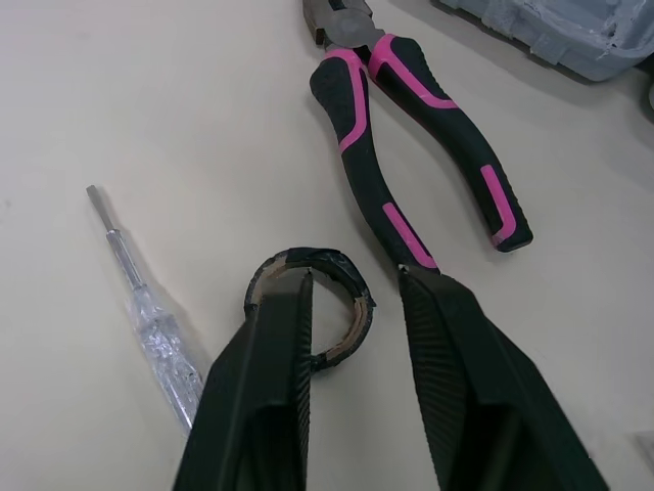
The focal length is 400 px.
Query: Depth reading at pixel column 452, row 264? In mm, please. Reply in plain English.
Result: It's about 142 millimeters away.
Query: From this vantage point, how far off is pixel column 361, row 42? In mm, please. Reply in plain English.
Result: I'd say 166 millimeters.
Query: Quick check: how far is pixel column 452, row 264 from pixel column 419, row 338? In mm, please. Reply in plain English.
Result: 65 millimeters or so.
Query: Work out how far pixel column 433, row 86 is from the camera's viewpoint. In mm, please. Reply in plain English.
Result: Its depth is about 155 millimeters.
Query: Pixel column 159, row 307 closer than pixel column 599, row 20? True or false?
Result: True
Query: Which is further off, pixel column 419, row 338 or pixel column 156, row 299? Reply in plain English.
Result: That would be pixel column 156, row 299.
